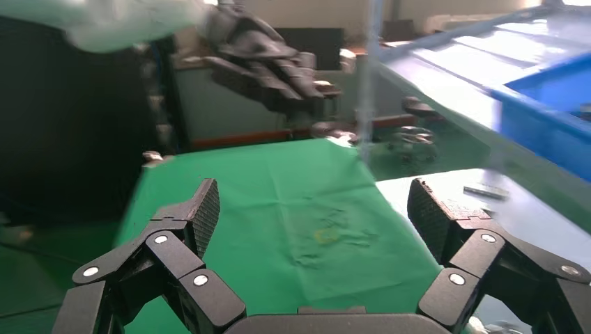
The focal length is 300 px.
<question>The point at (x=246, y=304) is how far from the point at (x=292, y=237)? [meters]</question>
<answer>0.168 m</answer>
<question>The point at (x=290, y=197) is how far from the point at (x=154, y=168)? [meters]</question>
<answer>0.410 m</answer>
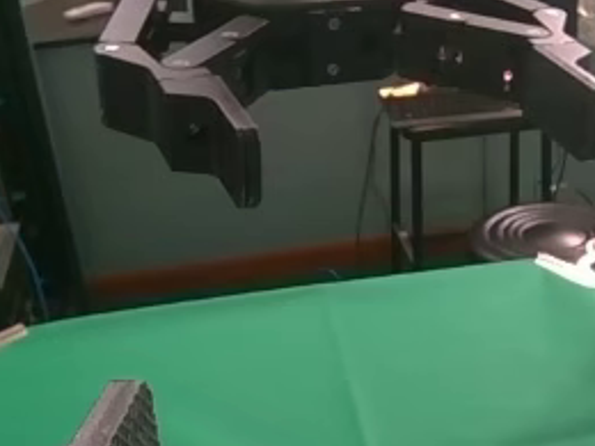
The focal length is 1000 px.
<question>The point at (x=37, y=248) is how far from the point at (x=225, y=408)? [meters]</question>
<answer>1.663 m</answer>
<question>The point at (x=197, y=271) is how far from the point at (x=88, y=220)? [meters]</question>
<answer>0.299 m</answer>
